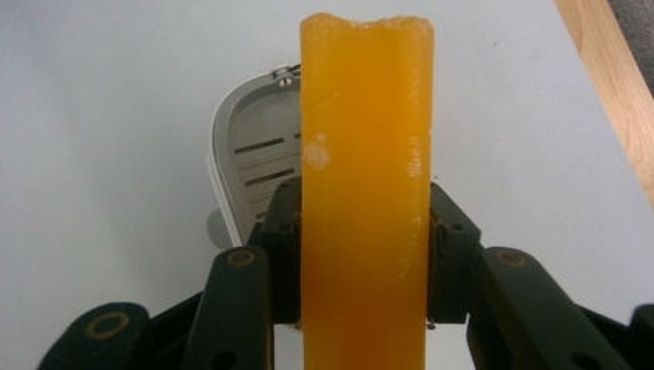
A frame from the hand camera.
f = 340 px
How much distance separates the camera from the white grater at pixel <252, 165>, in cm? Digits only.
16.3
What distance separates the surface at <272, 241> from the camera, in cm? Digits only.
7.8
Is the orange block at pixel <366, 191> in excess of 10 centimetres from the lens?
no
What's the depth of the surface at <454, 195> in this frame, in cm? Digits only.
21.3
